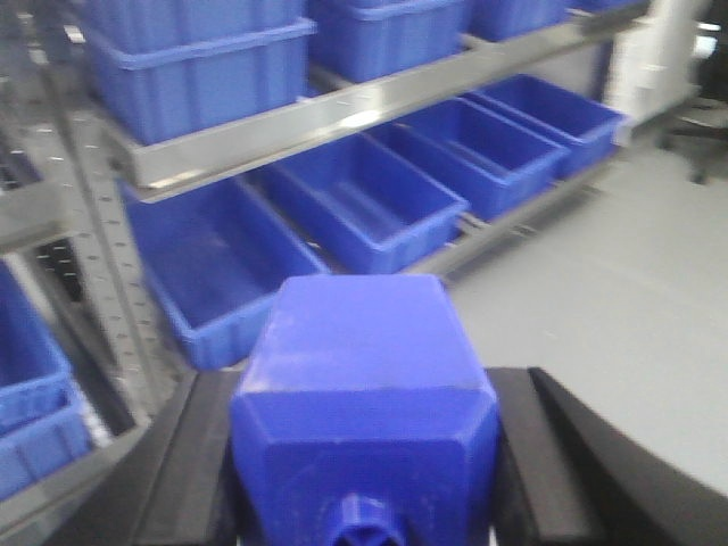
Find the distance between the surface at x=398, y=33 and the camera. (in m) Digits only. 1.167
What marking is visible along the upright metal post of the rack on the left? The post has a row of small holes or slots along its length.
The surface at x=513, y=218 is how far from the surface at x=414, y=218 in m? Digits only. 0.347
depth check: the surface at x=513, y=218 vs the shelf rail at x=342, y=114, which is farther surface at x=513, y=218
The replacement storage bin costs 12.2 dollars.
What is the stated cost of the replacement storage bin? 12.2 dollars
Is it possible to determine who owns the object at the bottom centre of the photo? No, the photo cannot show that.
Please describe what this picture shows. A glossy blue object with a round opening is in the foreground between dark gripper parts, with a metal rack of blue bins standing on a pale floor behind it.
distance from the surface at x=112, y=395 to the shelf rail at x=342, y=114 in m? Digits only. 0.766
